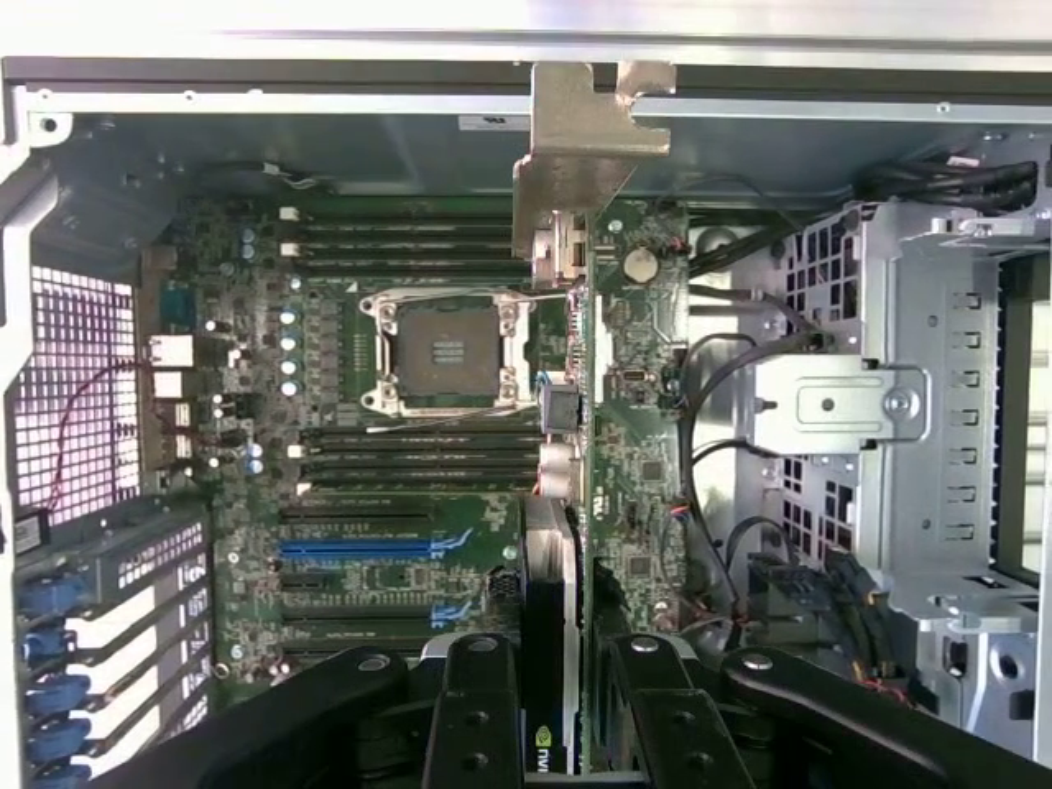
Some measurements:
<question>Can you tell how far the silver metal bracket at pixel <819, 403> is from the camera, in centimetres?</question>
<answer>31.1 centimetres</answer>
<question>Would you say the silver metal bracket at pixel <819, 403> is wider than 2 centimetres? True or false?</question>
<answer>True</answer>
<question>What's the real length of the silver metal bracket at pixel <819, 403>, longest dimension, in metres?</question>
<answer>0.086 metres</answer>
